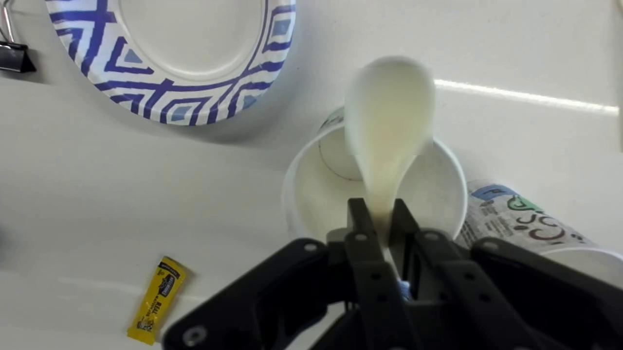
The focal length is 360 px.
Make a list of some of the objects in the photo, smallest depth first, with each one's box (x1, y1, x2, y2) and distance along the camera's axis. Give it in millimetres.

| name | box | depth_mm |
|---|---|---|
| white paper cup | [455, 180, 623, 288] | 231 |
| blue patterned paper plate | [46, 0, 295, 125] | 256 |
| black binder clip | [0, 0, 37, 73] | 256 |
| white paper cup | [282, 108, 467, 241] | 274 |
| yellow condiment packet | [127, 257, 186, 345] | 326 |

